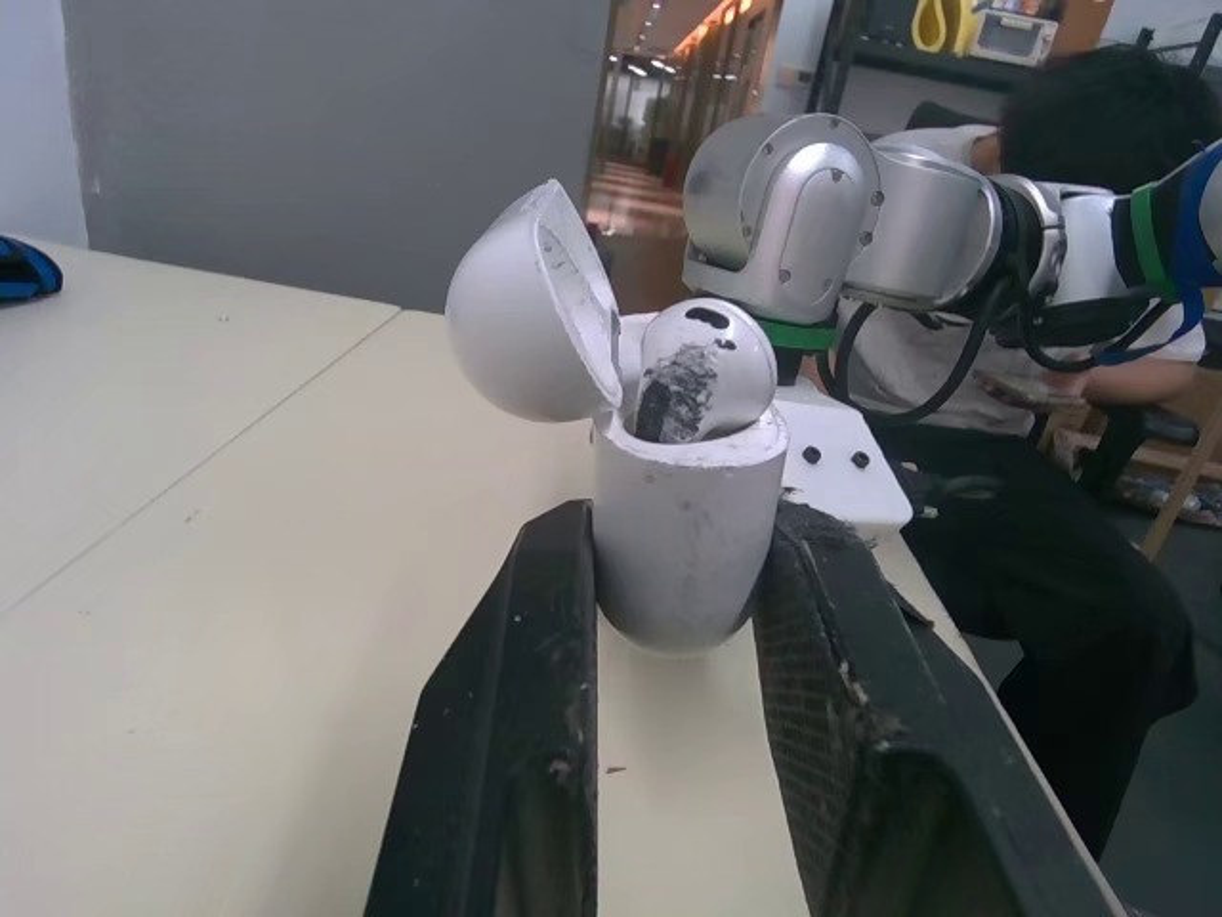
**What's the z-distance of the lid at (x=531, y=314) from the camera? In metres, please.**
About 0.073 m

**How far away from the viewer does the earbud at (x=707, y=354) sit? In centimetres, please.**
About 7.8 cm

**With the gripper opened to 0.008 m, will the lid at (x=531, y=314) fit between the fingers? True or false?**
False

